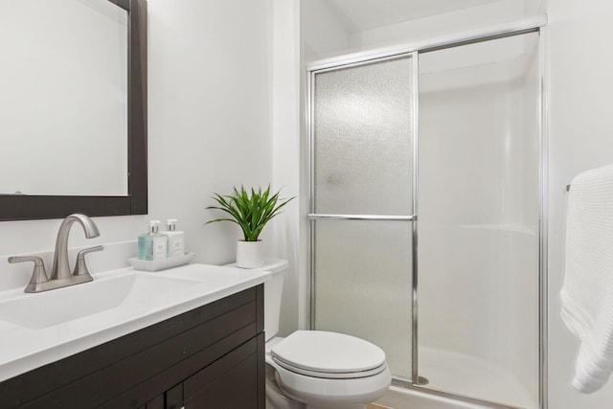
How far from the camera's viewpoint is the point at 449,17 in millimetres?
2434

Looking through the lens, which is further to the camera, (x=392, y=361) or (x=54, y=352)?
(x=392, y=361)

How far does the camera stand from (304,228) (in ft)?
6.64

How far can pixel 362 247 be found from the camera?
6.39ft

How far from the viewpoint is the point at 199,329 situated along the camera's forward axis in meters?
0.86

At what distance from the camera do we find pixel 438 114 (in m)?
2.46

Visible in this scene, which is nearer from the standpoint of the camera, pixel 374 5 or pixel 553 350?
pixel 553 350

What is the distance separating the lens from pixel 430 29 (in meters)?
2.49

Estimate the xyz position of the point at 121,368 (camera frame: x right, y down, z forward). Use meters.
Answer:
(-0.36, 0.31, 0.68)

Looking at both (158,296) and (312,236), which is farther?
(312,236)

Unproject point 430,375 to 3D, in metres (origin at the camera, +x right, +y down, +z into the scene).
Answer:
(0.72, 0.99, 2.04)

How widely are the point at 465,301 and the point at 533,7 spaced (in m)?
1.79

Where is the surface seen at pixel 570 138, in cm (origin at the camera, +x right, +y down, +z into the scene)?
(97, -24, 129)

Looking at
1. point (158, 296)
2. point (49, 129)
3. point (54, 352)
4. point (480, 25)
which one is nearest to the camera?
point (54, 352)

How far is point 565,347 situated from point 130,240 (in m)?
1.66

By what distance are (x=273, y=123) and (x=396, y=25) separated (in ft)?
4.32

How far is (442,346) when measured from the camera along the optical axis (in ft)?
7.75

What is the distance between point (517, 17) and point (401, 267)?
1.77 m

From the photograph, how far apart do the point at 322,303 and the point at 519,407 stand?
3.49 ft

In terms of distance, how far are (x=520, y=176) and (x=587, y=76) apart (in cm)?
118

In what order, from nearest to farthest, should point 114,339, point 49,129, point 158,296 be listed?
1. point 114,339
2. point 158,296
3. point 49,129

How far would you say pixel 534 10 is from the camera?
1.92 metres

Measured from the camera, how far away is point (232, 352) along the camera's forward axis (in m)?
0.98
